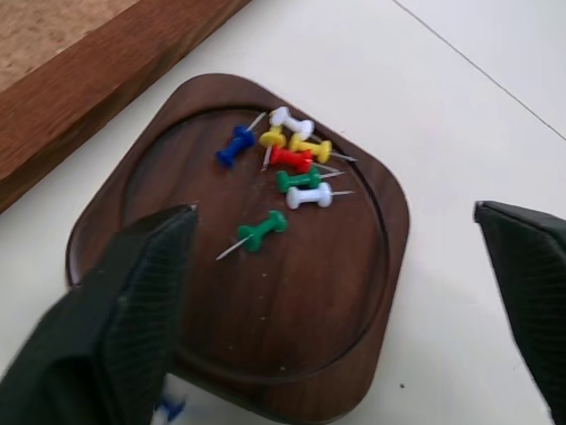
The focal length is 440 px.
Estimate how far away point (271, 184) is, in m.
0.143
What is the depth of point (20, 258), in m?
0.108
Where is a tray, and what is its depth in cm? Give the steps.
Position in the image: (311, 345)
Opposite edges: (116, 166), (384, 335)
Apparent size = √((384 - 116)² + (335 - 166)²) = 317 px
True size ≈ 9.2 cm
Depth = focal length × true size / apparent size = 440 × 9.2 / 317 = 12.8 cm
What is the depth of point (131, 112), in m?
0.139
